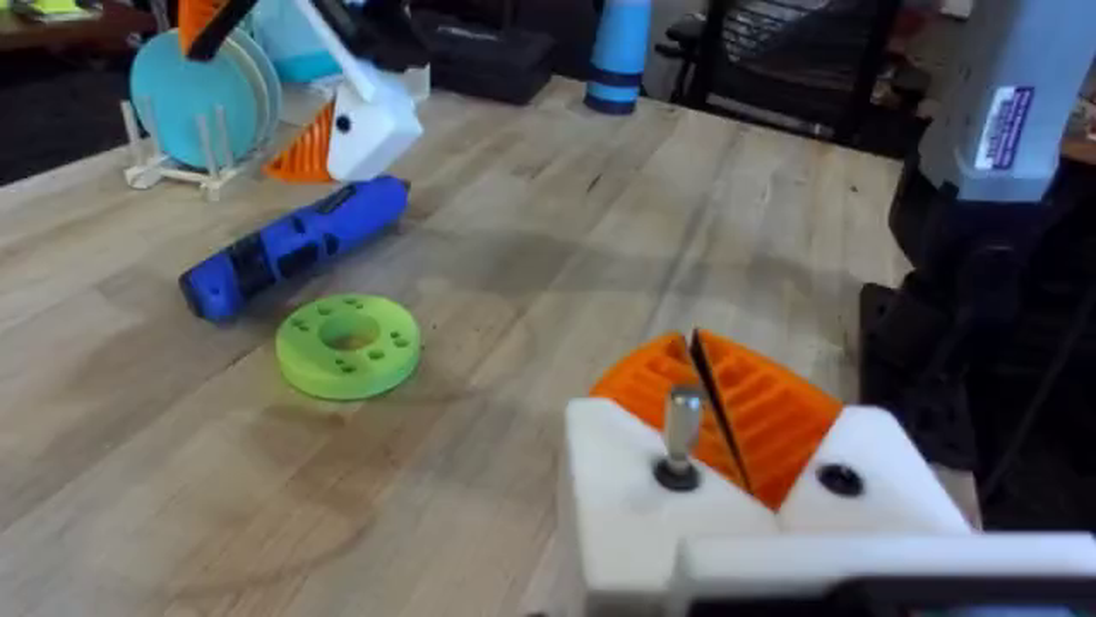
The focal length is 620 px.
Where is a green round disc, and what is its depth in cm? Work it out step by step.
Location: (348, 343)
Endpoints: (276, 347), (420, 347)
Size in pixels = 420 - 276 = 144 px
Actual size: about 8.7 cm
Distance from the camera = focal length * actual size / size in pixels = 620 * 8.7 / 144 = 37.5 cm
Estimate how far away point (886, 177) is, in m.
0.79
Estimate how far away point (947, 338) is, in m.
0.40
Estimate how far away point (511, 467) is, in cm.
35.4
